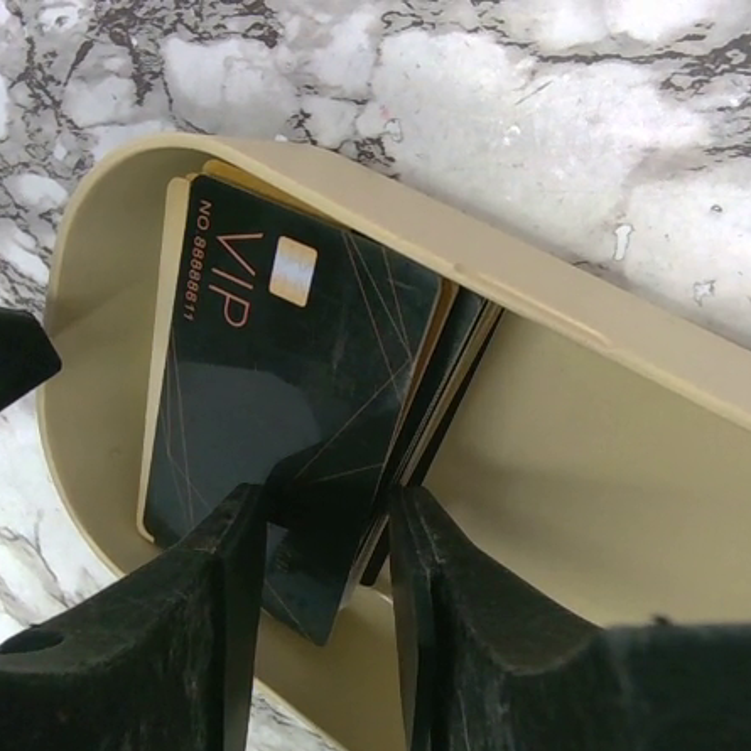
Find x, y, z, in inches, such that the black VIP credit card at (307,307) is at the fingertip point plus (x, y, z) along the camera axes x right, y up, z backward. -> (-0.1, 1.4, 0.7)
